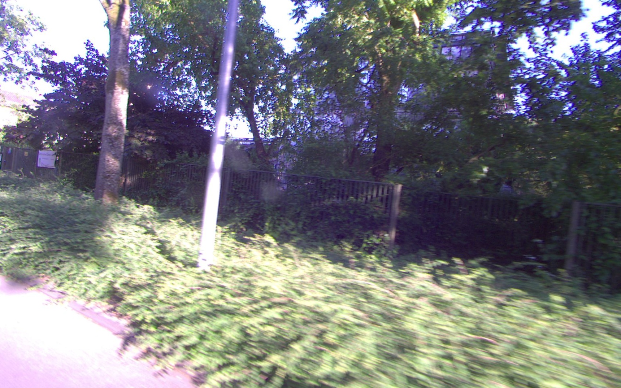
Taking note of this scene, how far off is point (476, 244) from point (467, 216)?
2.39 feet

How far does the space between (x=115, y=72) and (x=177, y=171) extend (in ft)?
17.5

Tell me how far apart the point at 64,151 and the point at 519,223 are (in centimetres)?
1762

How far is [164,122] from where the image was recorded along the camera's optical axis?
1468cm

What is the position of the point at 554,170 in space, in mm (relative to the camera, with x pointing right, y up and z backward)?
(4351, 392, -6333)

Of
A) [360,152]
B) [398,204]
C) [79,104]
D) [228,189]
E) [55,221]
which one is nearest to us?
[55,221]

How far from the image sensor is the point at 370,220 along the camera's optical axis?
797 cm

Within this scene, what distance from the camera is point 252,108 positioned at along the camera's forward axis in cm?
1447

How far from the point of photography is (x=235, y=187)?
10.2m

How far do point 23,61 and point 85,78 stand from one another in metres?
8.59

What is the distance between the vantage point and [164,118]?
1550 centimetres

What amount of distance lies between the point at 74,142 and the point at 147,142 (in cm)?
351

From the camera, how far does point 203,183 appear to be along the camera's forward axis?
10.9 metres

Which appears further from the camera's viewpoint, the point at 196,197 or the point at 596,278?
the point at 196,197

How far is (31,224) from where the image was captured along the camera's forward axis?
5114mm

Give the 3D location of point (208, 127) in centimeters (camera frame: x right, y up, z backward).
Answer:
(-423, 264, -1484)

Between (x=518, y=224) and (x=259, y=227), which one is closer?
(x=518, y=224)

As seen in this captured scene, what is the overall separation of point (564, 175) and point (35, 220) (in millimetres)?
8861

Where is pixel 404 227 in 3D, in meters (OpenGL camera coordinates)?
(2.07, -0.71, -7.83)

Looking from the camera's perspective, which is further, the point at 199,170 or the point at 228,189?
the point at 199,170

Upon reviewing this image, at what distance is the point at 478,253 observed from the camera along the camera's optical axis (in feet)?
28.2

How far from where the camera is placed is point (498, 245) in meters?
8.26

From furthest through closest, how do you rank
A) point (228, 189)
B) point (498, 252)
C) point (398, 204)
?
point (228, 189), point (498, 252), point (398, 204)
